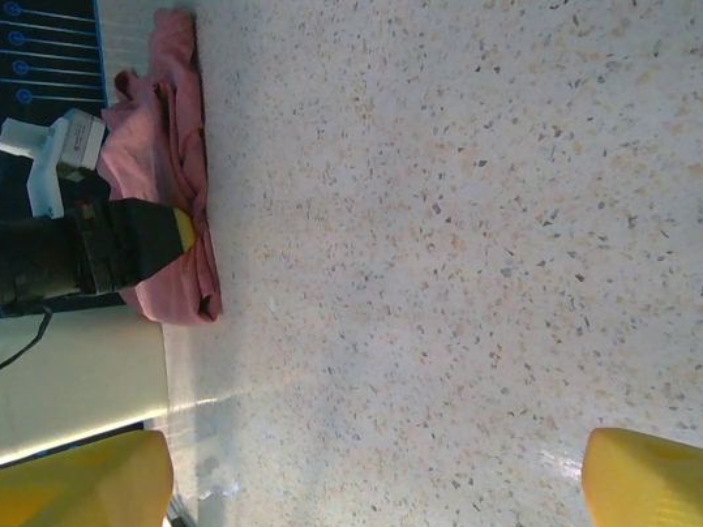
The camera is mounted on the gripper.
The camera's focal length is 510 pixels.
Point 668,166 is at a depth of 12.6cm.
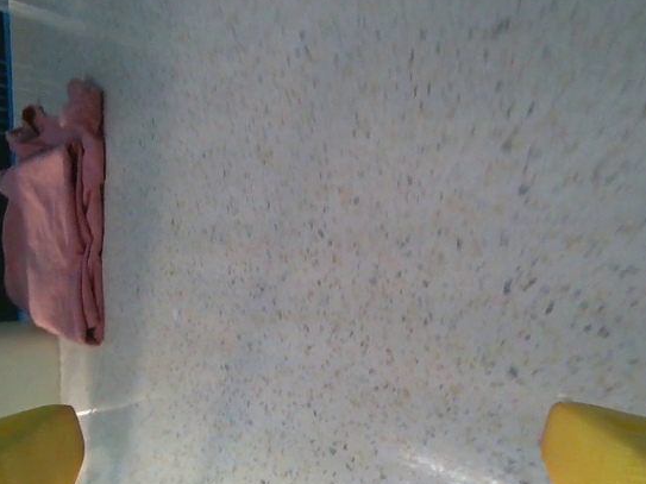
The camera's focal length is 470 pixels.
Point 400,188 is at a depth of 20.6cm.
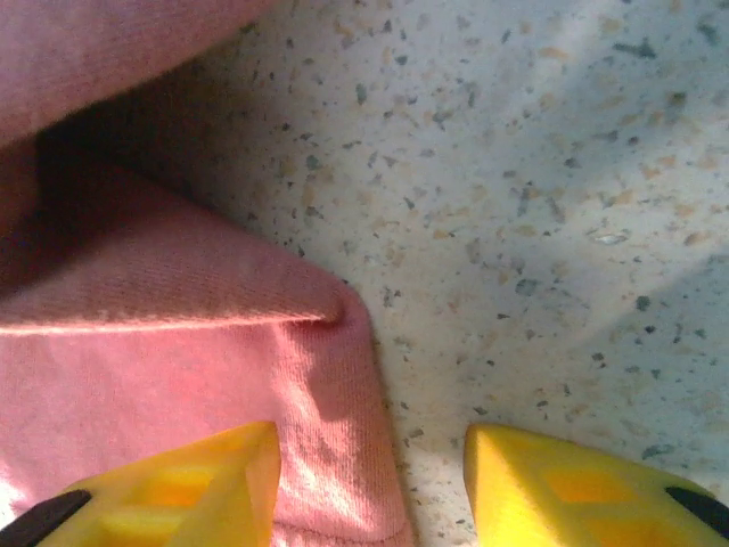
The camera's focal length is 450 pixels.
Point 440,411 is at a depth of 9.0cm.
